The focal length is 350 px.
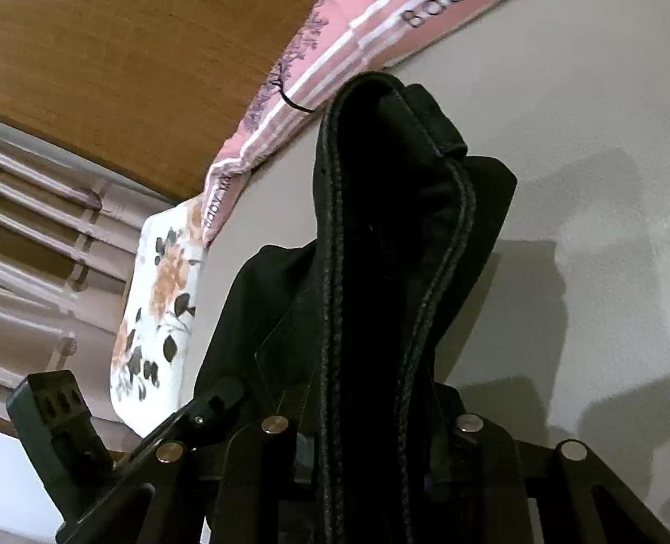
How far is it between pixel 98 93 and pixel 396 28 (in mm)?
772

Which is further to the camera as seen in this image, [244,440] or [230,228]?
[230,228]

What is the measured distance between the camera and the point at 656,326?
0.108 meters

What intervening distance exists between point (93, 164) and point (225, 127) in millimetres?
589

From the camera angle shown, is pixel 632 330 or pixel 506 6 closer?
pixel 632 330

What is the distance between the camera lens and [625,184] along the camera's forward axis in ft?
0.441

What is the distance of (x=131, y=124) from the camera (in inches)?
30.38

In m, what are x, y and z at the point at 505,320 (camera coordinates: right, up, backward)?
(0.093, -0.027, -0.176)

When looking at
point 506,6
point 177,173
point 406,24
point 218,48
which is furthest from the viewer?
point 177,173

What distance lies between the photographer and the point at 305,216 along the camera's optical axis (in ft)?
1.339

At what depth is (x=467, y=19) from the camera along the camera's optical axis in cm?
27.0

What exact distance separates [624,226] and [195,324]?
27.21 inches

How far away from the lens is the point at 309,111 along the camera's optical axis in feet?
1.471

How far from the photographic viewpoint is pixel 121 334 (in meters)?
0.845

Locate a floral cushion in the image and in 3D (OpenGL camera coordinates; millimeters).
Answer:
(160, 290), at (-407, -44, -753)

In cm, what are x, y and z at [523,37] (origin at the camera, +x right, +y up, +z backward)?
(15.2, 19.7, -21.4)

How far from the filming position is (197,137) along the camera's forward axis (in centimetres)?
82.1

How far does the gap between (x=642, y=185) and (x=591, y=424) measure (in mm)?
123
